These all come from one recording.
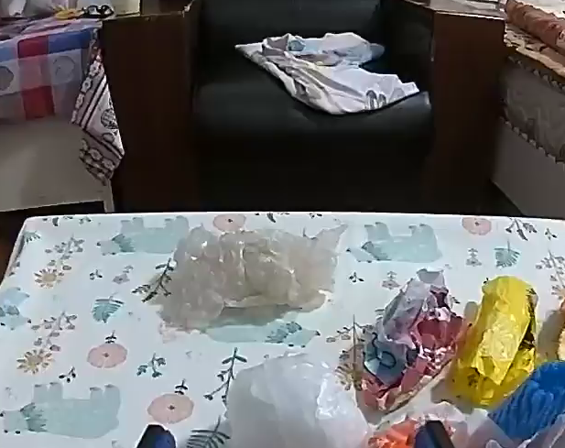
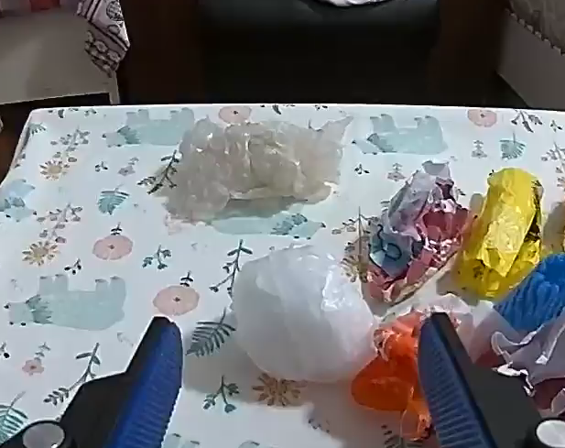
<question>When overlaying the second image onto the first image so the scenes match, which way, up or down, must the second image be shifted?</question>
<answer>down</answer>
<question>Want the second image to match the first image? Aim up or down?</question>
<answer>up</answer>
